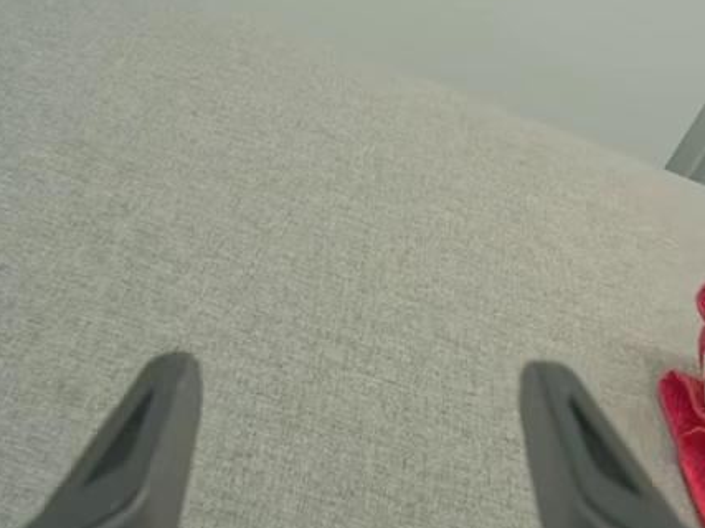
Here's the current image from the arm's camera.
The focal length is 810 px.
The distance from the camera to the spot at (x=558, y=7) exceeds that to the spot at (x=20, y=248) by 481mm.
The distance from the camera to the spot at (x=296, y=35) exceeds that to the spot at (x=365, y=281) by 176mm.
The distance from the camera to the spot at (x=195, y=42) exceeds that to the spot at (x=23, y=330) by 182mm.
